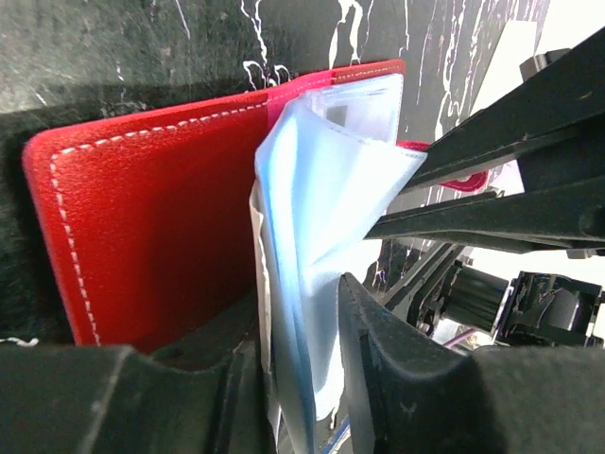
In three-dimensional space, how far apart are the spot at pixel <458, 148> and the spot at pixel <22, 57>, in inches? 4.1 in
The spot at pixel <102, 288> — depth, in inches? 3.5 in
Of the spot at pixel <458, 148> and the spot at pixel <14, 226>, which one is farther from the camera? the spot at pixel <458, 148>
